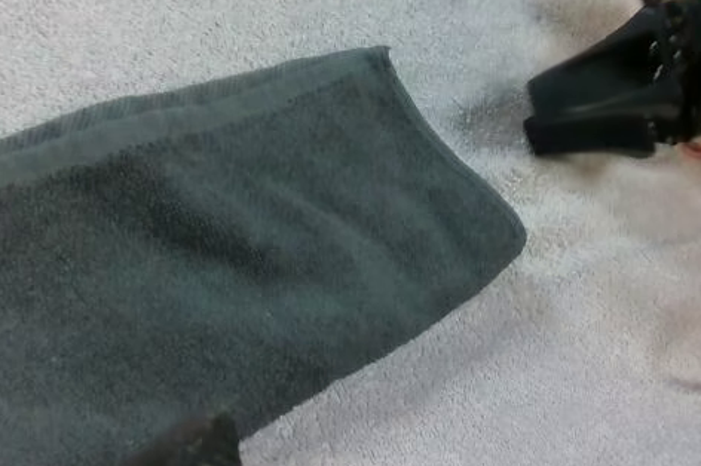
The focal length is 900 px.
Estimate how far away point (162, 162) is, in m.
0.39
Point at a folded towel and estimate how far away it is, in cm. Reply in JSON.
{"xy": [219, 260], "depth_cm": 38.6}
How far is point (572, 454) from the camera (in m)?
0.46
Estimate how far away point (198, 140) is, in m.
0.41
